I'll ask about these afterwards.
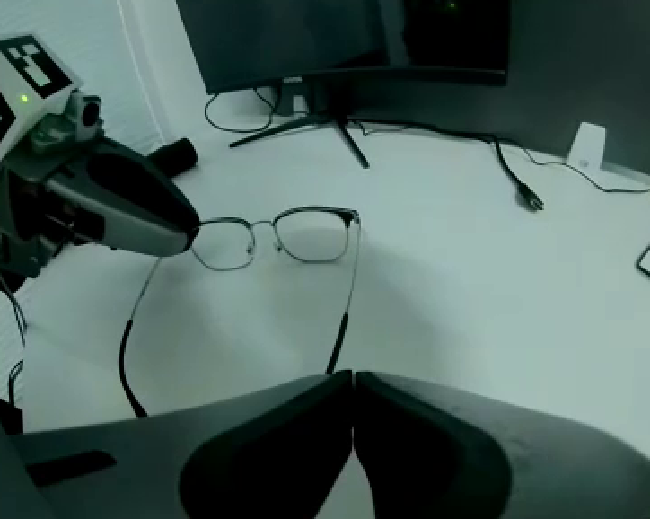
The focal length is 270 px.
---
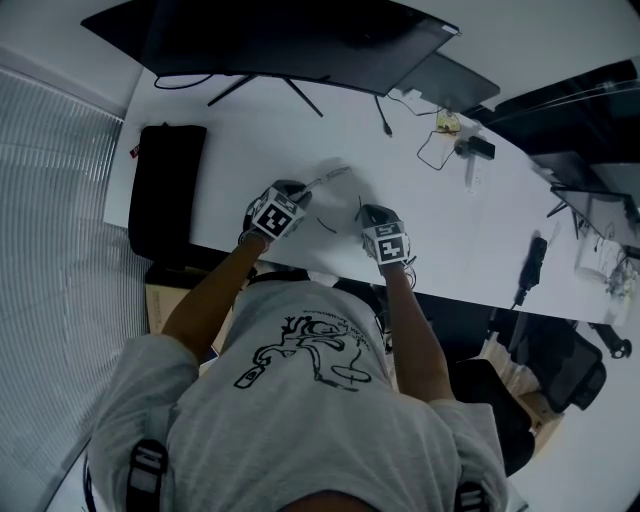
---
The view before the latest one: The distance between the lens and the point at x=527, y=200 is 8.6 inches.
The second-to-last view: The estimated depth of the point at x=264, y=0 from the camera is 12.3 inches.
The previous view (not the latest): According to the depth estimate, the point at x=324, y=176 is 13.6 inches from the camera.
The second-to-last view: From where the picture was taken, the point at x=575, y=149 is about 9.7 inches away.
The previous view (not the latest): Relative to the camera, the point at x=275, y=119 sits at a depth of 24.4 inches.
